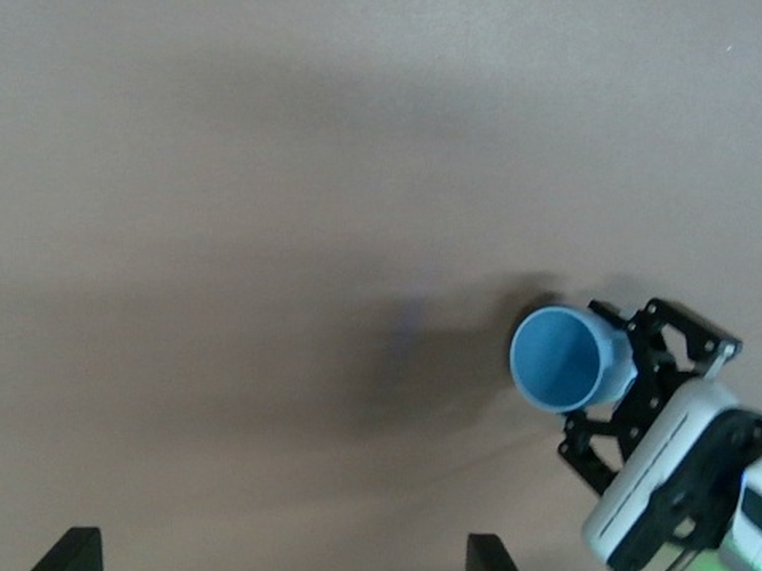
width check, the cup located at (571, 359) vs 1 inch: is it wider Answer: Yes.
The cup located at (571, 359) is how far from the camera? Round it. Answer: 19 inches.
